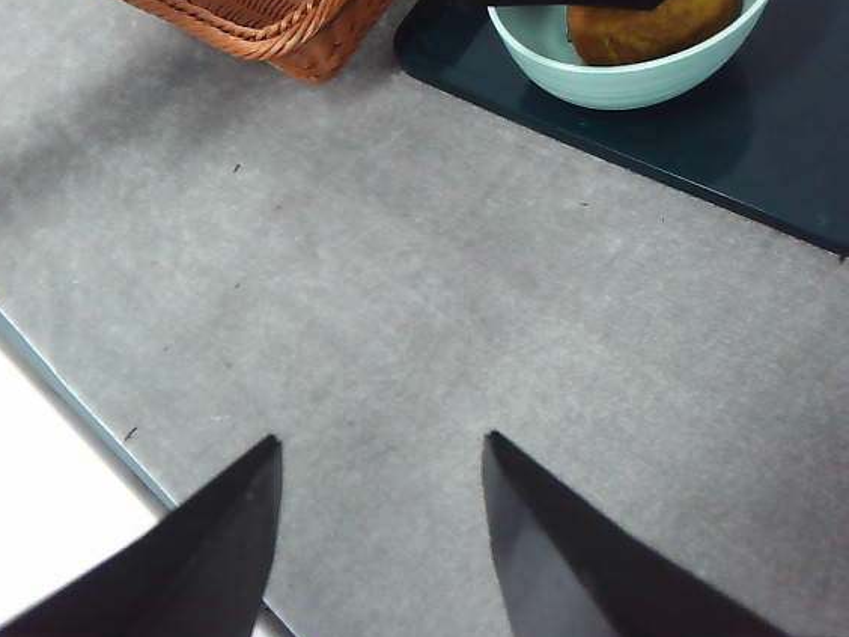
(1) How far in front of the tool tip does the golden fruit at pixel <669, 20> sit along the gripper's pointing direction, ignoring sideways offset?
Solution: Still 20.5 centimetres.
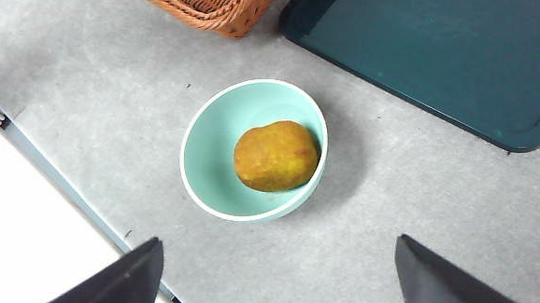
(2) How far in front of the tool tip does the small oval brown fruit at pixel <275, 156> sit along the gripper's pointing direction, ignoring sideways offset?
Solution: Still 19.9 centimetres.
